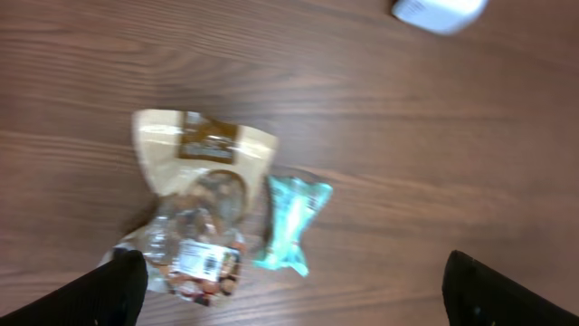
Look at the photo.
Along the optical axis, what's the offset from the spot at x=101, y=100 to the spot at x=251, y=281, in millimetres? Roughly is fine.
56
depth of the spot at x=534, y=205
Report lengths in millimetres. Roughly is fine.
476
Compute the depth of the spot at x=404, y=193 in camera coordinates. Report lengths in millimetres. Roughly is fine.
431
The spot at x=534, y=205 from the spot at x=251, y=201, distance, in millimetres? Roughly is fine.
460
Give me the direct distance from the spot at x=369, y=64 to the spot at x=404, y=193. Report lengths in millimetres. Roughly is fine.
191
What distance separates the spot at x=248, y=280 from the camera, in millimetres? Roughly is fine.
401
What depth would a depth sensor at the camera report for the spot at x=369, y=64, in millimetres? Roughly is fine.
402
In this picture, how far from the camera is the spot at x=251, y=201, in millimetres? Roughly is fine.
378
